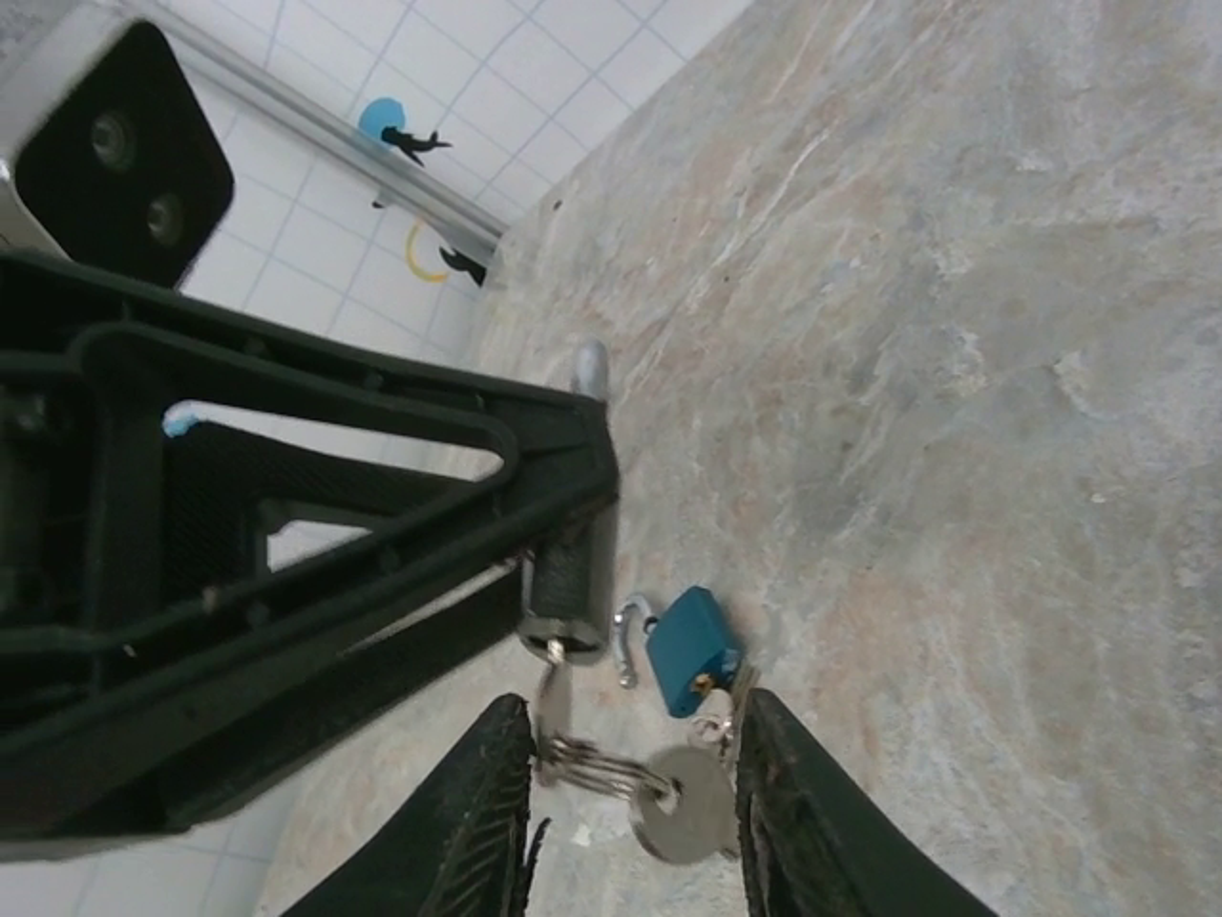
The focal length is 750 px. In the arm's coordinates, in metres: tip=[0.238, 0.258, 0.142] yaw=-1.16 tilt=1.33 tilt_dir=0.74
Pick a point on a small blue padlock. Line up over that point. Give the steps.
Small blue padlock: pixel (688, 646)
Where the gripper would land: (1138, 878)
Gap right in the picture: about -0.116 m
Gap up in the picture: about 0.093 m
Picture right, in the arm's axes = (cos(yaw), sin(yaw)) = (cos(-1.16), sin(-1.16)) = (0.399, -0.917)
Picture up, in the arm's axes = (-sin(yaw), cos(yaw)) = (0.917, 0.399)
Move = gap right * picture right + gap up * picture up = -0.116 * (0.399, -0.917) + 0.093 * (0.917, 0.399) = (0.039, 0.143) m
Goal = tip + move = (0.238, 0.258) + (0.039, 0.143) = (0.277, 0.401) m
Length of the move = sqrt(0.039^2 + 0.143^2) = 0.148 m
Lined up before the move (within 0.02 m)? 0.148 >= 0.02, so no
